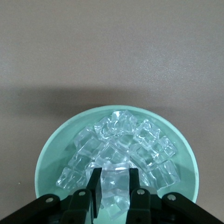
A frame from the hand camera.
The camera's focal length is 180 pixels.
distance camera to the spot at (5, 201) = 0.215 m
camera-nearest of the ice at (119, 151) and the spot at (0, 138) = The ice at (119, 151)
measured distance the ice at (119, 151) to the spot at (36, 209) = 0.083 m
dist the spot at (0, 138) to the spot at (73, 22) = 0.145 m
